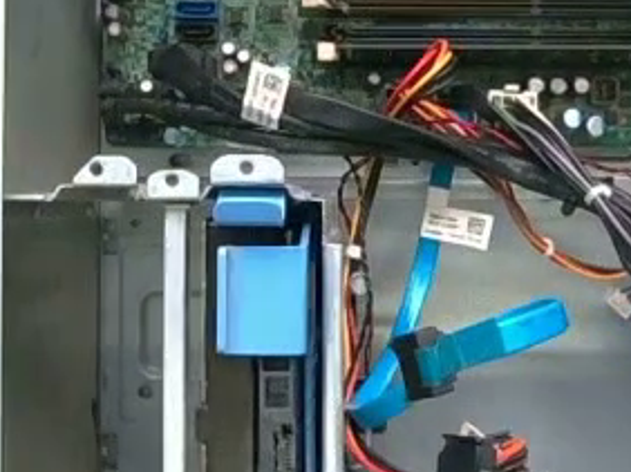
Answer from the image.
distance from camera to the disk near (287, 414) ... 222 millimetres
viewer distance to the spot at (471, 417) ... 371 millimetres
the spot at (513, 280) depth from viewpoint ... 368 millimetres
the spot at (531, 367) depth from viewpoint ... 369 millimetres
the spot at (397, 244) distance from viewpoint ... 366 millimetres
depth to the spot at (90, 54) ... 341 millimetres
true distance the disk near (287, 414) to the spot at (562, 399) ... 185 millimetres
